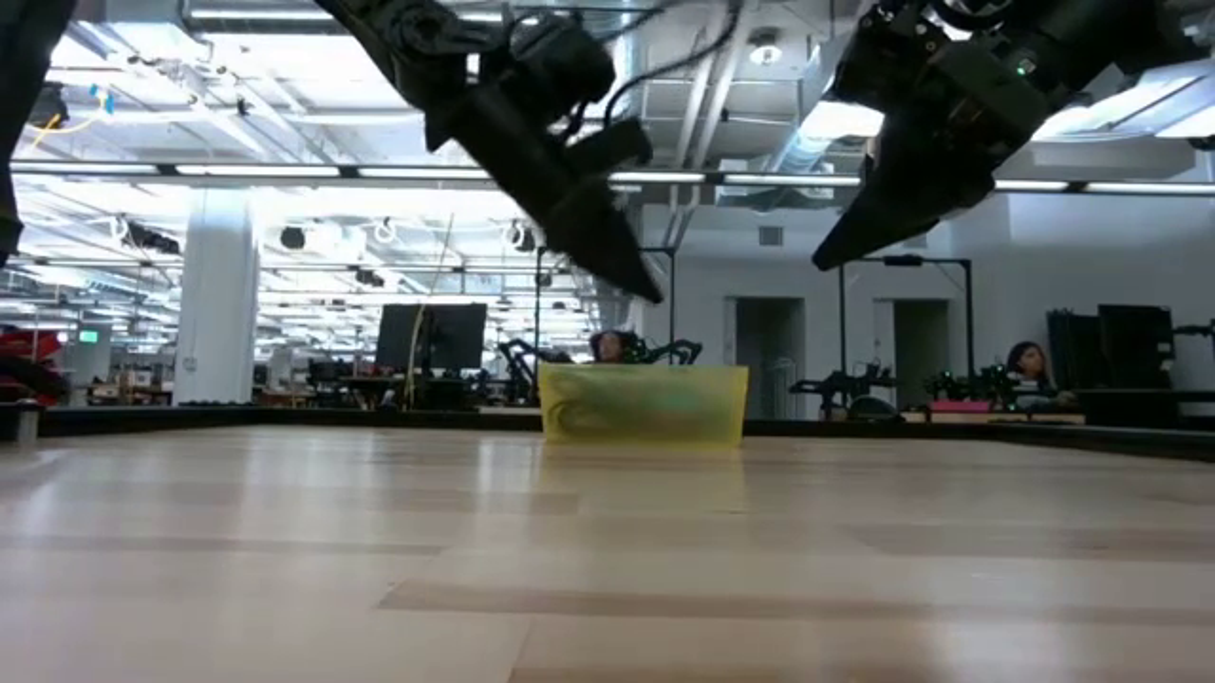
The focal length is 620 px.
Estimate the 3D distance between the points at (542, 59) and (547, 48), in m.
0.012
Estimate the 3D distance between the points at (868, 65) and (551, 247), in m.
0.211
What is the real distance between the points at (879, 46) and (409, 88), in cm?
32.4
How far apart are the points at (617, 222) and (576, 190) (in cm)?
6.0
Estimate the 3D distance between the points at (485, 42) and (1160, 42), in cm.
40.2
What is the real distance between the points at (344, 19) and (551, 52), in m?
0.154
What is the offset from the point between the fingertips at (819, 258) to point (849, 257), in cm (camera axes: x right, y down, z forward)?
2.0, -0.2, 0.6
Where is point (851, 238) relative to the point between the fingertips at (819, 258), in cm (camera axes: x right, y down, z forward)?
1.1, -0.9, -2.1
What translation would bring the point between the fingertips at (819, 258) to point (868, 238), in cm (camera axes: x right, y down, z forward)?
1.9, -0.8, -2.5
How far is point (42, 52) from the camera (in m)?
0.413
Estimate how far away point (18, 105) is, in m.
0.406
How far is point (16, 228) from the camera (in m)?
0.416
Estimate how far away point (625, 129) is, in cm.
45.5
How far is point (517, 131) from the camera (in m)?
0.454
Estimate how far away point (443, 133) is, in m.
0.462
